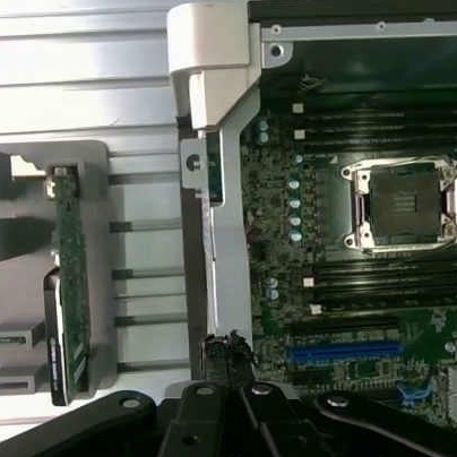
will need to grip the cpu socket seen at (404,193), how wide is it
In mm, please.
Roughly 80 millimetres.
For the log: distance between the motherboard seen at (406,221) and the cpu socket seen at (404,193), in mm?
Roughly 22 millimetres.
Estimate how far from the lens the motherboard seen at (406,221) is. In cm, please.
Roughly 35.9 centimetres.
